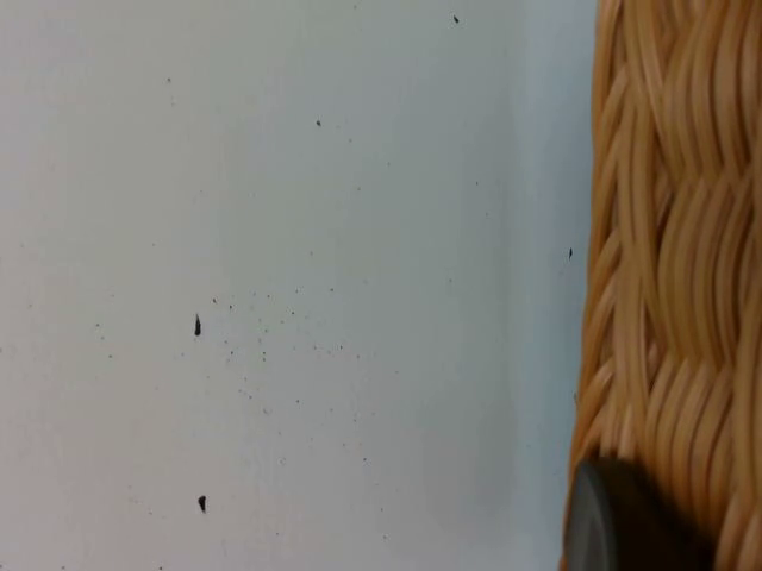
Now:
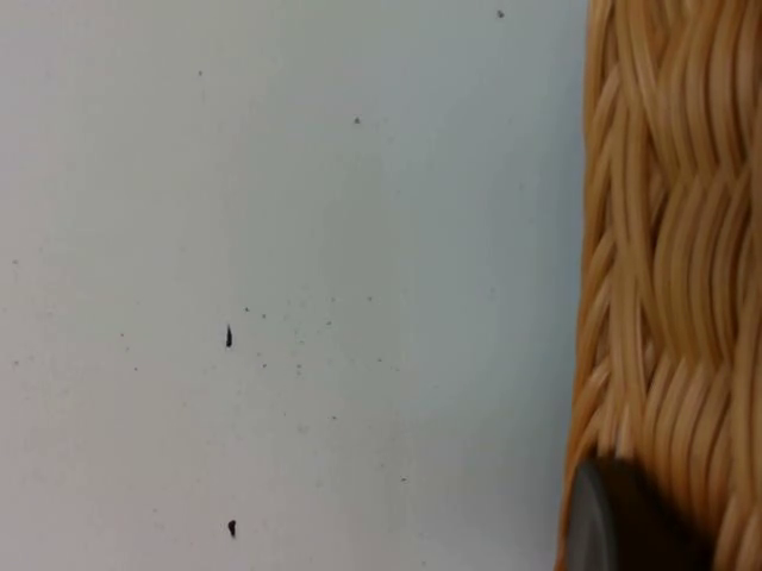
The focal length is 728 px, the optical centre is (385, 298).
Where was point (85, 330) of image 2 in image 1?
[62, 319]
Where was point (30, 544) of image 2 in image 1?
[15, 516]
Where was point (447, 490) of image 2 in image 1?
[409, 466]
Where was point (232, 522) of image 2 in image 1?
[202, 498]
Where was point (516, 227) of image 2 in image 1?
[470, 220]
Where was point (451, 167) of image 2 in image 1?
[406, 164]
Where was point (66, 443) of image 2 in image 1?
[47, 423]
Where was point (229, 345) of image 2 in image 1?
[197, 334]
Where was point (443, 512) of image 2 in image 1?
[406, 487]
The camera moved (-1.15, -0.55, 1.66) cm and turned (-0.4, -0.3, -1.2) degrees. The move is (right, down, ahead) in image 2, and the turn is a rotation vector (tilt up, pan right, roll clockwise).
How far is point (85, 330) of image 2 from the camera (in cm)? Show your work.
Same point in image 1: (62, 319)
Lens distortion: small
With the camera's turn undone = (62, 319) rotated by (0.4, 0.3, 1.2) degrees = (66, 307)
Disparity in y = 307 − 330 = -23 px
Pixels from centre = 307 − 298 = 9 px
Depth = (focal length × move down − pixels from centre × move ahead) / disparity = (728 × (-0.55) − 9 × 1.66) / (-23) = (-400.4 − 14.94) / (-23) = -415.34 / (-23) = 18.1 cm
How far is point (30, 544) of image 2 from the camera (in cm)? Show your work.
Same point in image 1: (15, 516)
Lens distortion: small
With the camera's turn undone = (15, 516) rotated by (0.4, 0.3, 1.2) degrees = (16, 502)
Disparity in y = 502 − 544 = -42 px
Pixels from centre = 502 − 298 = 204 px
Depth = (focal length × move down − pixels from centre × move ahead) / disparity = (728 × (-0.55) − 204 × 1.66) / (-42) = (-400.4 − 338.64) / (-42) = -739.04 / (-42) = 17.6 cm
